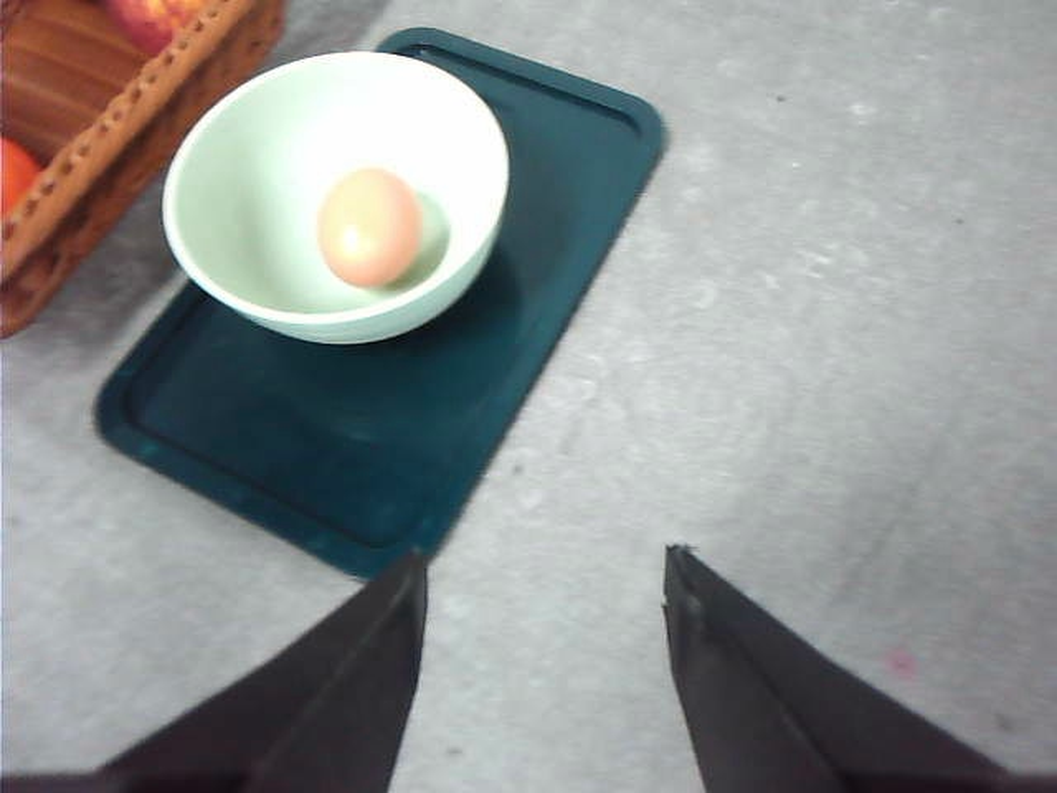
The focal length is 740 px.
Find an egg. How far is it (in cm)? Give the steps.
Pixel: (369, 232)
Edges: (369, 169), (369, 286)
Size in pixels = 286 - 169 = 117 px
Real size ≈ 5.1 cm
Depth = focal length · real size / size in pixels = 740 · 5.1 / 117 = 32.3 cm
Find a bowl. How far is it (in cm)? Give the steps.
Pixel: (255, 169)
Edges: (177, 153), (496, 233)
Size in pixels = √((496 - 177)² + (233 - 153)²) = 329 px
Real size ≈ 12.9 cm
Depth = focal length · real size / size in pixels = 740 · 12.9 / 329 = 29.0 cm
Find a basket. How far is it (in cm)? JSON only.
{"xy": [104, 161], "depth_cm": 31.1}
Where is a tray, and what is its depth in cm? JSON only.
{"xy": [354, 450], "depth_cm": 31.1}
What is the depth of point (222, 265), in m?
0.293
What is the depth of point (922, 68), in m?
0.395
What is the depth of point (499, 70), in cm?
39.5
